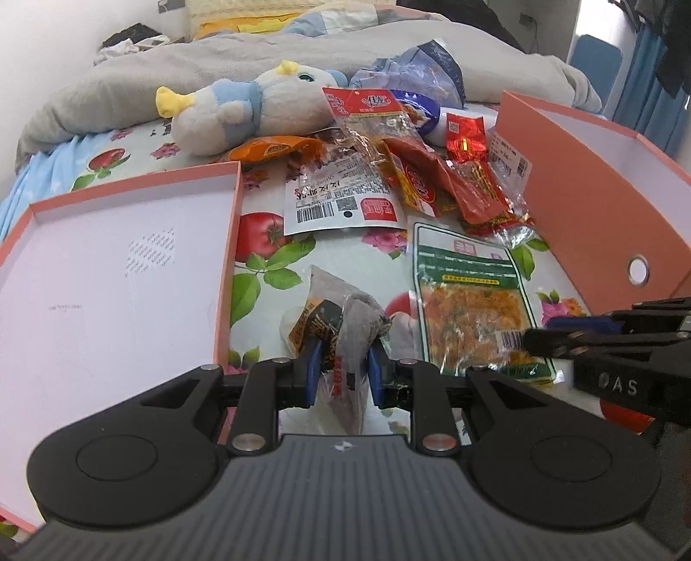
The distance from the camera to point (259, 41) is 607 mm.
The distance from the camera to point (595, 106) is 765 mm.
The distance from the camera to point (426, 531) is 37 mm.
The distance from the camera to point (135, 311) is 214 mm.
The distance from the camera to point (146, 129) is 464 mm.
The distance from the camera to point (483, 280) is 254 mm.
